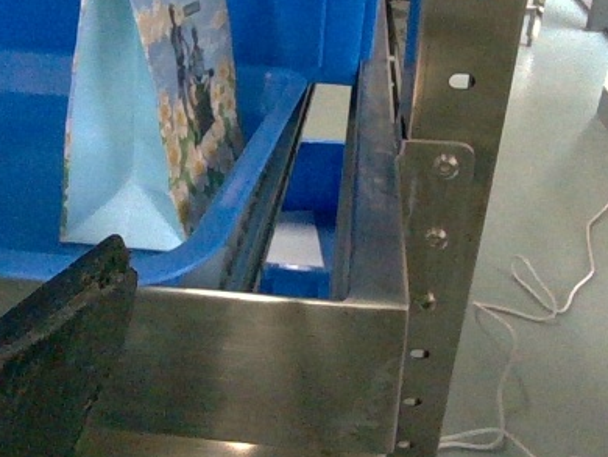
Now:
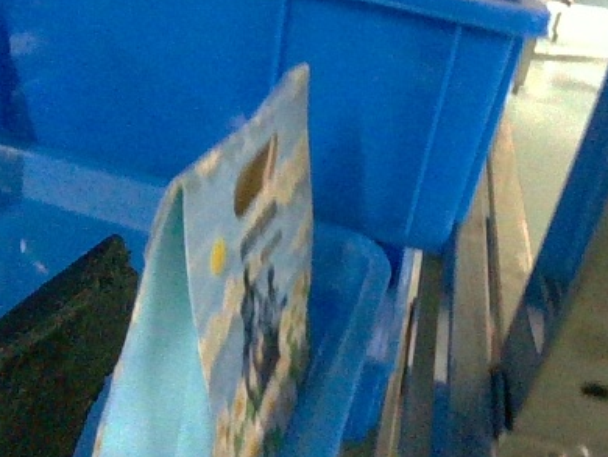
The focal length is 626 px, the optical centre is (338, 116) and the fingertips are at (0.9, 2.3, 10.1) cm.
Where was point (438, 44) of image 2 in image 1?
out of view
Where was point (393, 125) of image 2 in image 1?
out of view
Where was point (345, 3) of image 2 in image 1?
out of view
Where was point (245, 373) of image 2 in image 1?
[182, 98]
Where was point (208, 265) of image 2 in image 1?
out of view
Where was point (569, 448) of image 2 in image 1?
[453, 143]
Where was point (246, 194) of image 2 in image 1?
out of view
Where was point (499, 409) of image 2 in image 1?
[399, 134]
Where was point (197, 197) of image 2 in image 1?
out of view
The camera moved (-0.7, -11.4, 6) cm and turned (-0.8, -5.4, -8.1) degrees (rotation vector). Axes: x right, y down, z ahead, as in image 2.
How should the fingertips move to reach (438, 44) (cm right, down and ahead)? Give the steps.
In image 1: out of view, so can't triangulate
Estimated depth ≈ 34.5 cm
Right of the camera = (x − centre x) × depth / focal length = (438 − 338) × 34.5 / 626 = 5.5 cm
Down from the camera = (y − centre y) × depth / focal length = (44 − 116) × 34.5 / 626 = -4.0 cm
From the fingertips = (right, down, depth) − fingertips = (5.5, -4.0, 34.5) − (0.9, 2.3, 10.1) = (4.6, -6.3, 24.4) cm
Between the fingers? no
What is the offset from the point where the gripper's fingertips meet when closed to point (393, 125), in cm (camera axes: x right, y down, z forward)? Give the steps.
In image 1: out of view, so can't triangulate
Estimated depth ≈ 36.8 cm
Right of the camera = (x − centre x) × depth / focal length = (393 − 338) × 36.8 / 626 = 3.2 cm
Down from the camera = (y − centre y) × depth / focal length = (125 − 116) × 36.8 / 626 = 0.5 cm
From the fingertips = (right, down, depth) − fingertips = (3.2, 0.5, 36.8) − (0.9, 2.3, 10.1) = (2.3, -1.8, 26.7) cm
Between the fingers? no
